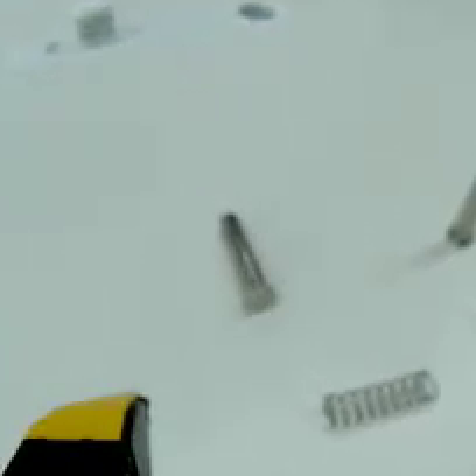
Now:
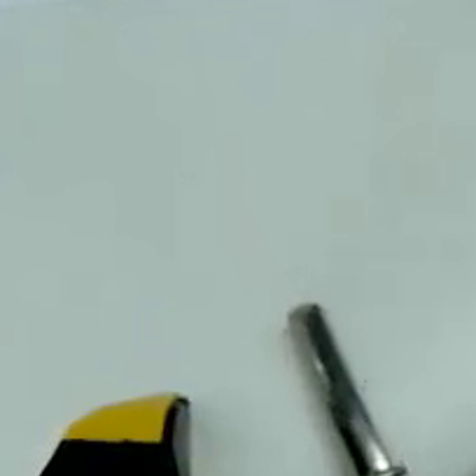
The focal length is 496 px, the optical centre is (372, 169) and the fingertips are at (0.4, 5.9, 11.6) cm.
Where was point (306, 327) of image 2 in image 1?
[231, 241]
